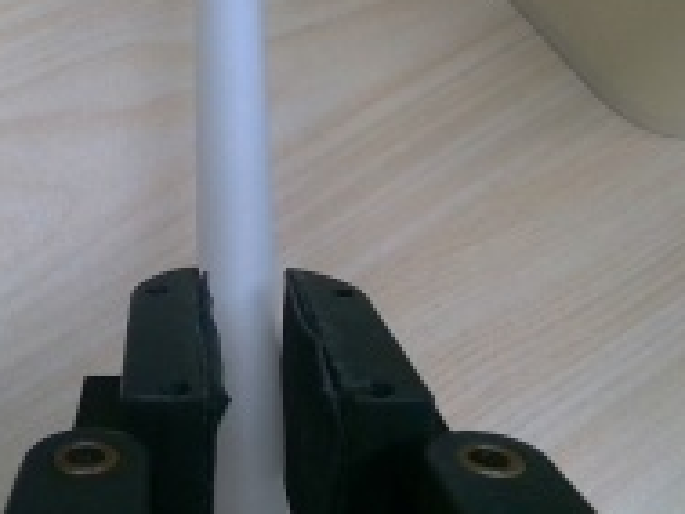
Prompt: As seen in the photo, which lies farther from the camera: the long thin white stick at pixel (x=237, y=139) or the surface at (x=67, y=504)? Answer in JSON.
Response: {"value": "long thin white stick at pixel (x=237, y=139)"}

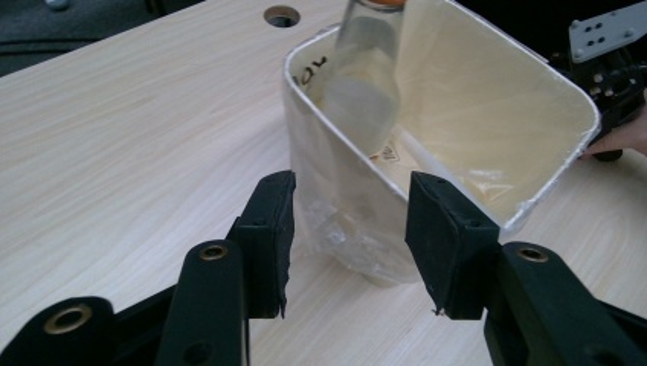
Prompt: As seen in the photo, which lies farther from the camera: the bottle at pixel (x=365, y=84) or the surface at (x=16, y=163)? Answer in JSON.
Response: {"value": "surface at (x=16, y=163)"}

